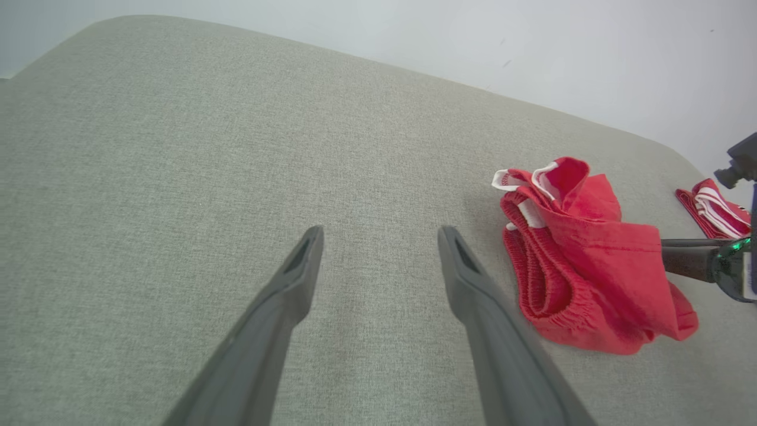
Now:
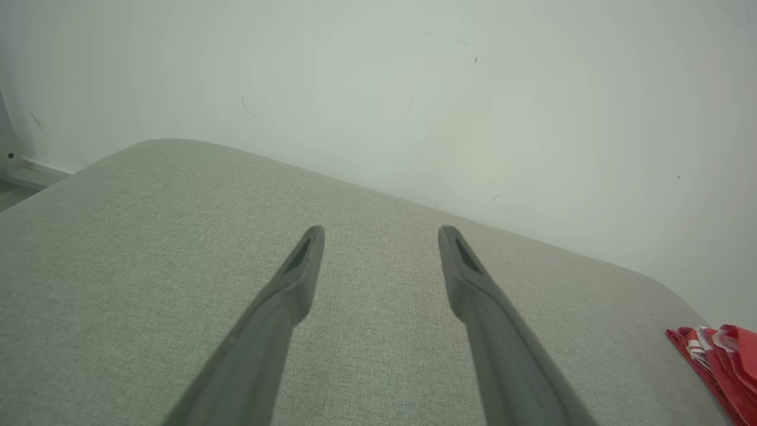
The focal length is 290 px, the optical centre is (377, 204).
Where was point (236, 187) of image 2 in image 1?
[212, 62]
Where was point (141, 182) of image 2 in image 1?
[103, 65]
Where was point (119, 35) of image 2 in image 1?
out of view
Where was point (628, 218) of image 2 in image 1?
[650, 82]
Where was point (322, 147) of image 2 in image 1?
[305, 16]
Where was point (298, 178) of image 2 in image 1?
[282, 49]
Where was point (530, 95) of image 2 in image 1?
out of view
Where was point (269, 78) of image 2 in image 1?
out of view
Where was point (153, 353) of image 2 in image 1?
[159, 228]
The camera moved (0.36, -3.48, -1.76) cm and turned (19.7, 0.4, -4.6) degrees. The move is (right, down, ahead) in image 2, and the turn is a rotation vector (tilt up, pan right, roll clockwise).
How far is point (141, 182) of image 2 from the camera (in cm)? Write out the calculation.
Match in image 1: (103, 65)
Lens distortion: too large to triangulate
Depth by eye ≈ 32.5 cm
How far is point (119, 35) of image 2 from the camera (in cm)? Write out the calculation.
Match in image 1: out of view, so can't triangulate
Depth by eye ≈ 51.8 cm
